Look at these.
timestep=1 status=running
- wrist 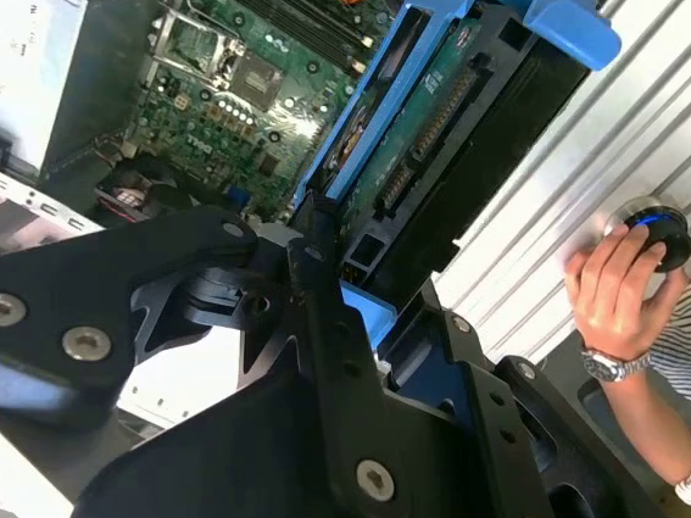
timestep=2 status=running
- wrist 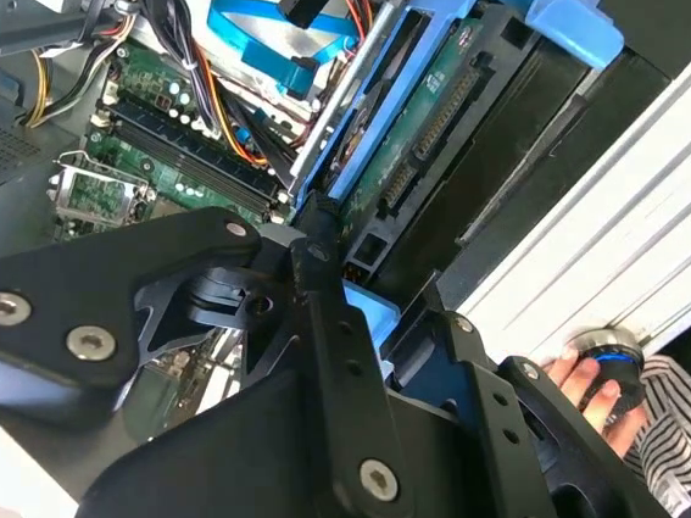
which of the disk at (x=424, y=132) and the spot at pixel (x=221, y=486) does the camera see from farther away The disk at (x=424, y=132).
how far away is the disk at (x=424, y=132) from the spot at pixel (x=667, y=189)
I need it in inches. 13.8 in or so.
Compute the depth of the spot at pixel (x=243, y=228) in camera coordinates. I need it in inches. It's 4.5 in away.
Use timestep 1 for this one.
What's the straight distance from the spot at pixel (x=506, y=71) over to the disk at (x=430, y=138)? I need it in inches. Straight line: 0.9 in.
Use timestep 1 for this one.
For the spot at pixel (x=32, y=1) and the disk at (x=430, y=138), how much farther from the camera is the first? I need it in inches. Approximately 6.9 in.
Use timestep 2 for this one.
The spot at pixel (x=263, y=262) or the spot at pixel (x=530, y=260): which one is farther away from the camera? My answer is the spot at pixel (x=530, y=260).
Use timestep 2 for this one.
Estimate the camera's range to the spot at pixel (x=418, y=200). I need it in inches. It's about 4.9 in away.
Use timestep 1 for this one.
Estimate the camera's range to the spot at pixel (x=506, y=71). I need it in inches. Its depth is about 4.2 in.
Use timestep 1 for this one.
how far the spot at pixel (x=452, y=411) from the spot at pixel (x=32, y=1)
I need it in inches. The distance is about 13.7 in.
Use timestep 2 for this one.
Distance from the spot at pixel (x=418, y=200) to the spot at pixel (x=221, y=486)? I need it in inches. 3.3 in or so.
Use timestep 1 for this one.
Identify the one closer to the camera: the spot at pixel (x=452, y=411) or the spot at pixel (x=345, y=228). I'd say the spot at pixel (x=452, y=411).
